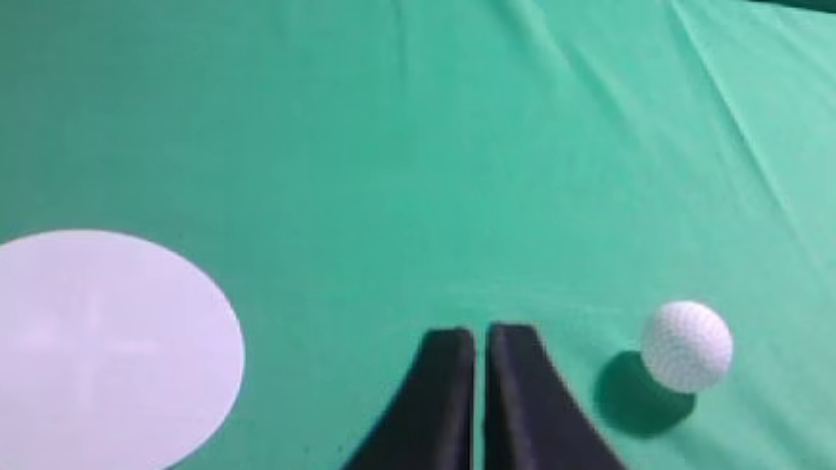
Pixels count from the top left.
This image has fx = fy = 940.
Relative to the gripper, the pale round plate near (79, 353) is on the left.
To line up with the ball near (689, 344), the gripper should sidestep right.
